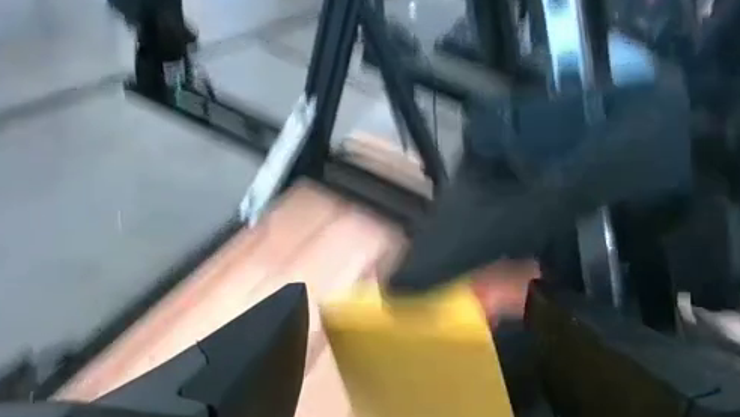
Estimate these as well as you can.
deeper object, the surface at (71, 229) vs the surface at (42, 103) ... The surface at (42, 103).
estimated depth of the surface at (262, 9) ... 3.7 m.
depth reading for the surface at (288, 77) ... 3.0 m.
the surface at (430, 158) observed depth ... 0.6 m.
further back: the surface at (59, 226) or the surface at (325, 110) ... The surface at (59, 226).
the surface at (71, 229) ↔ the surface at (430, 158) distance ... 1.5 m.
